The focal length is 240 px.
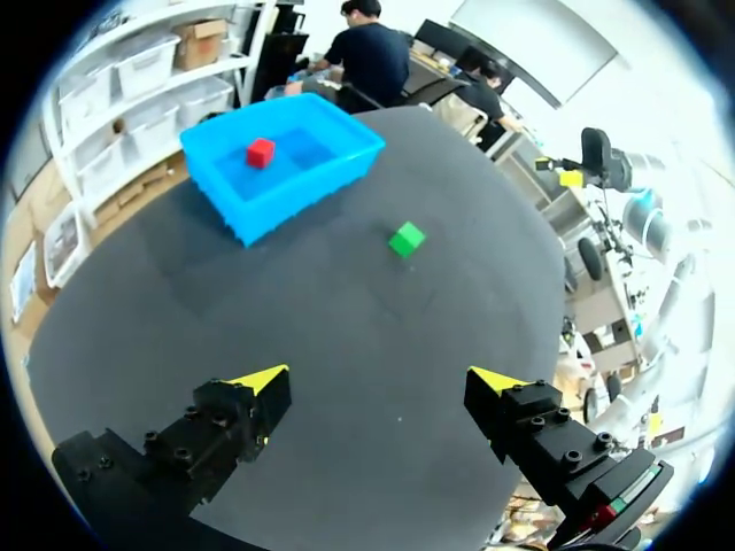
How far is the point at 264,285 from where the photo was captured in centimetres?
22.6

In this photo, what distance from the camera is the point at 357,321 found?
0.254 metres

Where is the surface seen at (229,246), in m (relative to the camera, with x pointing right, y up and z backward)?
(-0.161, 0.038, -0.225)

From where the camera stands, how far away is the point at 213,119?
197 mm

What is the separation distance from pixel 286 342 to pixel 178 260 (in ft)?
0.491

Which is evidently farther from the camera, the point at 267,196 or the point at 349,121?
the point at 349,121

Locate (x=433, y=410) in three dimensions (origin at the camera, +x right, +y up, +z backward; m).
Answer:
(0.064, -0.149, -0.246)

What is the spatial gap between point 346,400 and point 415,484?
134mm

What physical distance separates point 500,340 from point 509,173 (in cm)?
279.5

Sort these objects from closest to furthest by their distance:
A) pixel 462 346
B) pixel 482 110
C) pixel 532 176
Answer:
pixel 462 346
pixel 482 110
pixel 532 176

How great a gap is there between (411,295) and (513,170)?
2851 millimetres

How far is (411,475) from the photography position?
0.200 m

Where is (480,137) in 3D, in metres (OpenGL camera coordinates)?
(0.976, 1.371, -1.864)

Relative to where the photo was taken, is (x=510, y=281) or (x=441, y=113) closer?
(x=510, y=281)

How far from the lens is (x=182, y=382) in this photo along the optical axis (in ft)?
0.489

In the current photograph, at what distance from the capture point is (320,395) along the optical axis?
8.05 inches

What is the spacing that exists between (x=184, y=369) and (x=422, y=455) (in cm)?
25.8

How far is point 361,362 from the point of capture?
0.777 feet

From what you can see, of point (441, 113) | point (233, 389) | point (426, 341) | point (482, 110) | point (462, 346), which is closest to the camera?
point (233, 389)

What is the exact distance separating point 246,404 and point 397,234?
26.2cm

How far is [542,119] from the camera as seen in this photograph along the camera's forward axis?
5.698ft

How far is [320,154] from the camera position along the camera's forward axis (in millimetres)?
336
